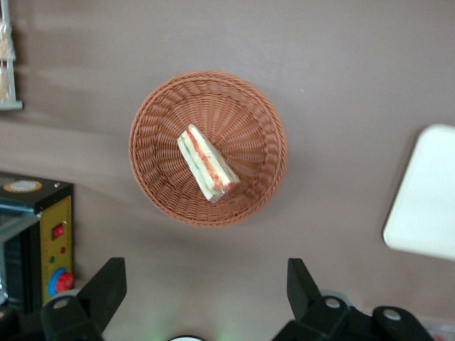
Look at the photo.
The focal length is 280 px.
how should u move the fingers to reach the basket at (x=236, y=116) (side, height, depth)
A rough figure will do. Answer in a sentence.
You'd move 3 cm to the right, 10 cm up and 39 cm forward.
Please report the distance between the fingertips and the sandwich. A rough figure will do. Tell me briefly.
approx 30 cm
